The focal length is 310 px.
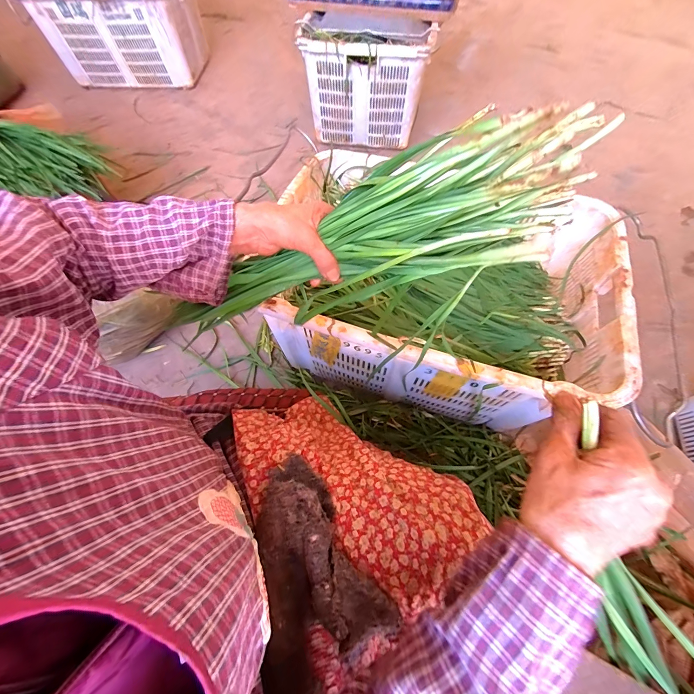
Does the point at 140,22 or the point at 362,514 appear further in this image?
the point at 140,22

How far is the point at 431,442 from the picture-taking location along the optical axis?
0.718 m

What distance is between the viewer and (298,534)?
1.010ft

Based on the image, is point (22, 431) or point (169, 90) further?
point (169, 90)

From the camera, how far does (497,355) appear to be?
56.9 cm

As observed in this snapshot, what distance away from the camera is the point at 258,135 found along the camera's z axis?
1413mm

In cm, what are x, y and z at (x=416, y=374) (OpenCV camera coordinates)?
(12.9, 5.1, 57.7)

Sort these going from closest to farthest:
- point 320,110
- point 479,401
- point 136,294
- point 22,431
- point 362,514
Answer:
point 22,431
point 362,514
point 479,401
point 136,294
point 320,110

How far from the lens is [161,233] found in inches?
12.44

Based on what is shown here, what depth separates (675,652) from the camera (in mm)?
492

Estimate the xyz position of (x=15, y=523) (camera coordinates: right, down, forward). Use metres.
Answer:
(-0.139, 0.074, 0.130)

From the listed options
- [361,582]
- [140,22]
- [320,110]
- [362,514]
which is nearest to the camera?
[361,582]

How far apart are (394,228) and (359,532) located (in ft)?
1.042

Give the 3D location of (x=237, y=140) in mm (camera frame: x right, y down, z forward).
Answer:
(-508, -963, 1446)

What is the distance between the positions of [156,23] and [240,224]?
1931 mm

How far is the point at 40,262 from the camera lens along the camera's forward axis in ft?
0.771

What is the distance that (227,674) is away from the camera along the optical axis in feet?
0.431

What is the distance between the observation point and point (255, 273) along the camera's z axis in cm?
36.8

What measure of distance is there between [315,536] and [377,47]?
139.6cm

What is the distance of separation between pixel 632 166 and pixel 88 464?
2057 millimetres

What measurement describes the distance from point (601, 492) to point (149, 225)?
43.5cm

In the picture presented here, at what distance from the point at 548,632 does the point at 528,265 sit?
72.3 centimetres

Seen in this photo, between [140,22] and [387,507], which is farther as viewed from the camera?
[140,22]
